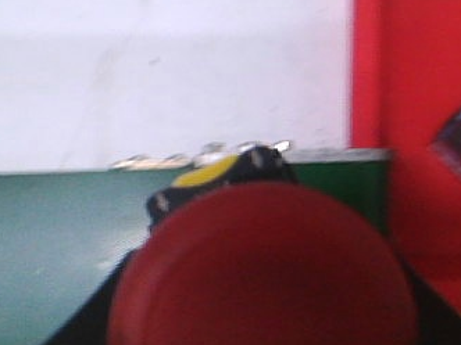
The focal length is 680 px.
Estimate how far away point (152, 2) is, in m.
0.35
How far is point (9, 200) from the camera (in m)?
0.26
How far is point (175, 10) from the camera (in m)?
0.35
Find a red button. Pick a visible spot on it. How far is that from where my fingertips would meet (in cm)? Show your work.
Where the fingertips would meet: at (273, 299), depth ~ 11.7 cm
Red button: at (264, 323), depth ~ 7.6 cm
Forward = object depth - fingertip depth = 7.6 - 11.7 = -4.1 cm
Right of the fingertips ~ -0.2 cm
Down from the fingertips ~ -0.8 cm
Distance = sqrt(forward**2 + right**2 + down**2) = sqrt((-4.1)**2 + (-0.2)**2 + (-0.8)**2) = 4.2 cm
